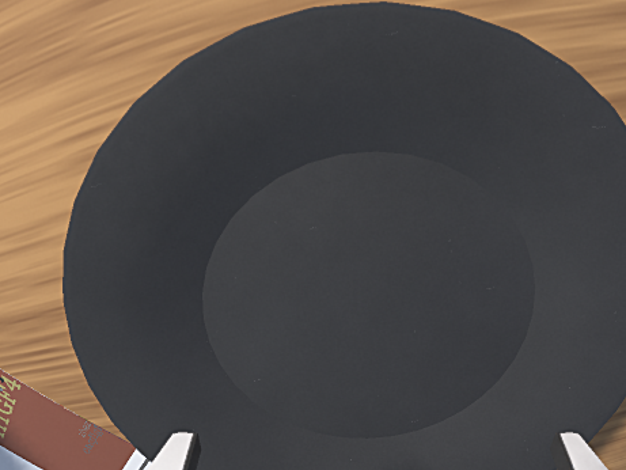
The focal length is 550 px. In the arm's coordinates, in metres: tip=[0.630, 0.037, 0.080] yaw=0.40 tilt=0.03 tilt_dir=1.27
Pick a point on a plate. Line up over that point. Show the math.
Plate: at (365, 266)
Spot straight below the gripper: (365, 302)
Error right in the picture ~ 0.000 m
Error up in the picture ~ 0.013 m
Picture right, in the arm's axes = (cos(yaw), sin(yaw)) = (cos(0.40), sin(0.40)) = (0.921, 0.389)
Picture up, in the arm's axes = (-sin(yaw), cos(yaw)) = (-0.389, 0.921)
Move = error right * picture right + error up * picture up = 0.000 * (0.921, 0.389) + 0.013 * (-0.389, 0.921) = (-0.005, 0.012) m
New position = tip + move = (0.630, 0.037) + (-0.005, 0.012) = (0.625, 0.049) m
Distance to move = sqrt((-0.005)**2 + 0.012**2) = 0.013 m
Lined up already (within 0.02 m)? 0.013 < 0.02, so yes
